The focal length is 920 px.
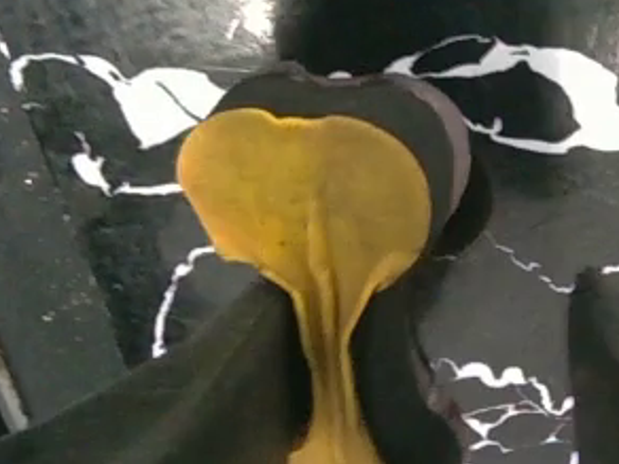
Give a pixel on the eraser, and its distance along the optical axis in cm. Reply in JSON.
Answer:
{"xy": [321, 210], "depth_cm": 11.8}

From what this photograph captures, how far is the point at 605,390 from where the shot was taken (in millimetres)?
108

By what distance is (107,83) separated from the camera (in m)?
0.165

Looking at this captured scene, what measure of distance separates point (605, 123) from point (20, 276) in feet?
0.380

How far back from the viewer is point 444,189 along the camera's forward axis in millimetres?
119

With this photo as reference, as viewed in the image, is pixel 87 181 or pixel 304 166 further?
pixel 87 181

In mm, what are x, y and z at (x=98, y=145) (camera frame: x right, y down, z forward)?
(-37, -16, 171)

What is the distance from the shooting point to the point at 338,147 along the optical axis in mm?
113

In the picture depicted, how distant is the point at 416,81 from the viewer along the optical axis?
0.501 feet

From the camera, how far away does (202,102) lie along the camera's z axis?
164mm

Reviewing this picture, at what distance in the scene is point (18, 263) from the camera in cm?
18.8

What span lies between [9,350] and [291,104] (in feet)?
0.360

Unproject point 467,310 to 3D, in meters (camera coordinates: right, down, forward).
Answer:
(0.031, 0.015, 0.178)

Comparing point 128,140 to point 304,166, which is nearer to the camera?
point 304,166

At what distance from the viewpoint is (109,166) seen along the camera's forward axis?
6.79 inches

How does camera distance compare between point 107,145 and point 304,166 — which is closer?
point 304,166

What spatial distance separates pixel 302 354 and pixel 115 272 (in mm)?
60

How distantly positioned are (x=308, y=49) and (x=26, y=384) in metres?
0.097
